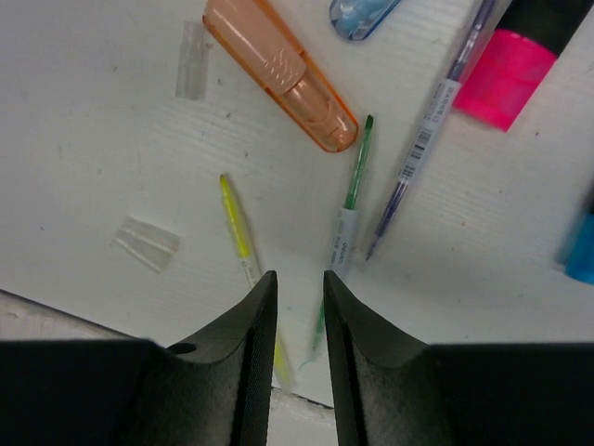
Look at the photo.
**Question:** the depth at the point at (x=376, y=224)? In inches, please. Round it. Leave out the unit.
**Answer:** 7

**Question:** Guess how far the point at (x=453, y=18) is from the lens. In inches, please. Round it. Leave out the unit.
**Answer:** 6

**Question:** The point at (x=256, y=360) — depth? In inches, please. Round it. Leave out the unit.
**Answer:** 3

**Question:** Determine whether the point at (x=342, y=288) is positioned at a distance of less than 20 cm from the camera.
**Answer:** Yep

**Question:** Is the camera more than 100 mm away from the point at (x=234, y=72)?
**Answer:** Yep

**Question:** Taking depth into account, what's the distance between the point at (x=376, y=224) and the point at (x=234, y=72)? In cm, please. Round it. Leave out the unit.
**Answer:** 10

